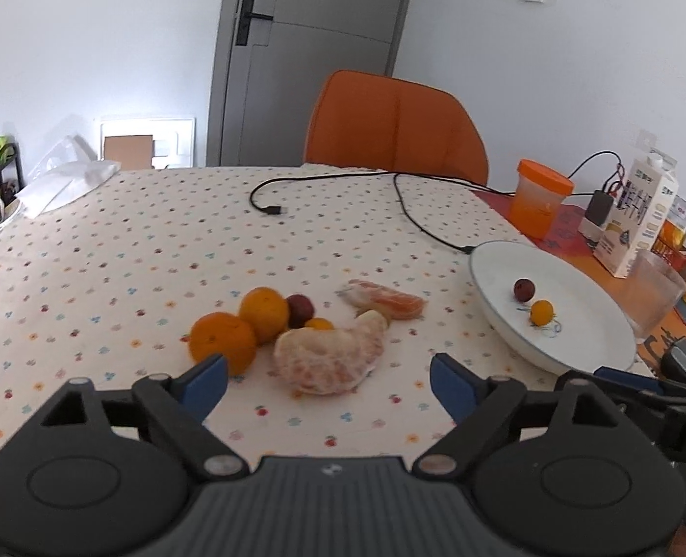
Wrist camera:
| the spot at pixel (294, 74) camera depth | 151.4 centimetres |
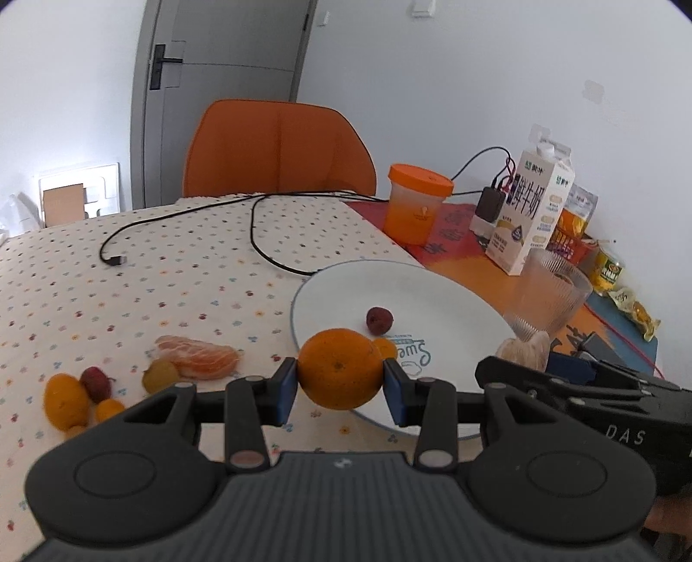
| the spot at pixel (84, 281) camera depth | 26.5 centimetres |
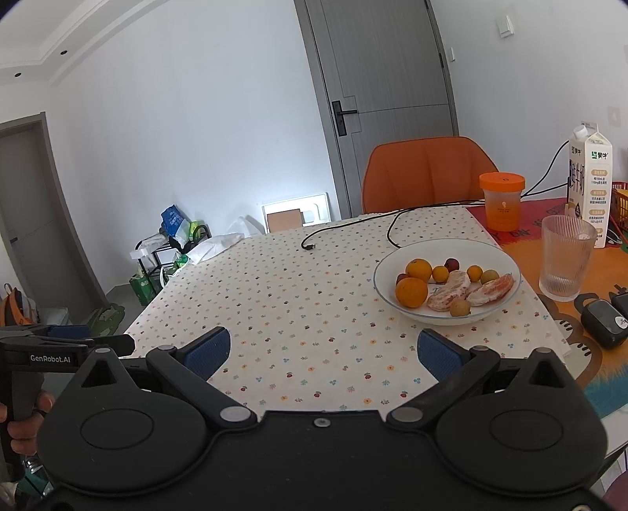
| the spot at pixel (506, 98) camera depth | 97.1 centimetres |
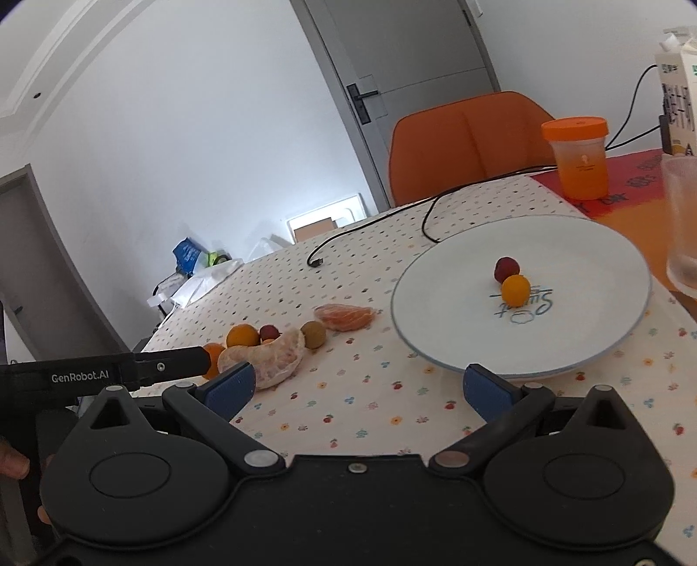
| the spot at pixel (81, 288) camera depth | 200.6 centimetres |
